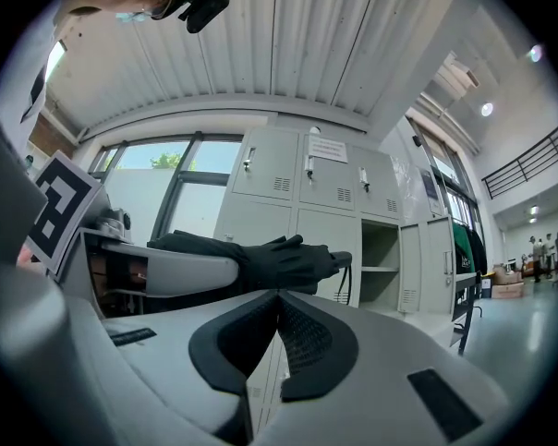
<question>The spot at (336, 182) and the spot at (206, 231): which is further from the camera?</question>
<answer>spot at (206, 231)</answer>
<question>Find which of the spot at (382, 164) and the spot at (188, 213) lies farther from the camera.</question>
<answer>spot at (188, 213)</answer>
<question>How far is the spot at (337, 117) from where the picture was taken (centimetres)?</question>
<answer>127.6</answer>
